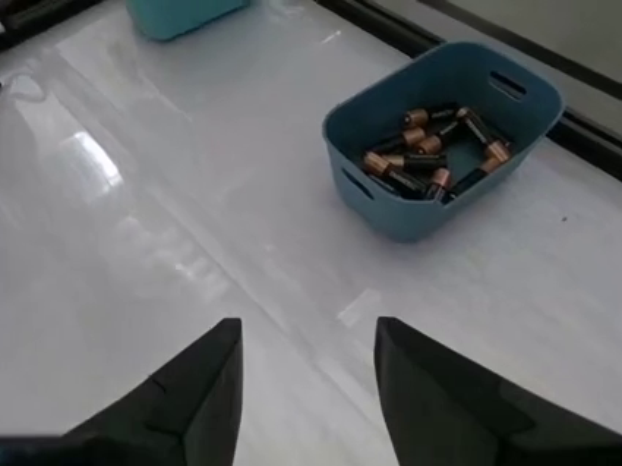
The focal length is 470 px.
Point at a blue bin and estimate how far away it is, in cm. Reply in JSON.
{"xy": [463, 74], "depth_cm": 36.8}
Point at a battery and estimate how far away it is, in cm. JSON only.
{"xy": [404, 183], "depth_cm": 34.9}
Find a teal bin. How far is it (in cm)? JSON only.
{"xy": [157, 24], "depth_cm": 47.8}
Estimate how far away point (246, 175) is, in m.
0.39
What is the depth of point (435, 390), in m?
0.08
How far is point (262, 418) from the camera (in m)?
0.29
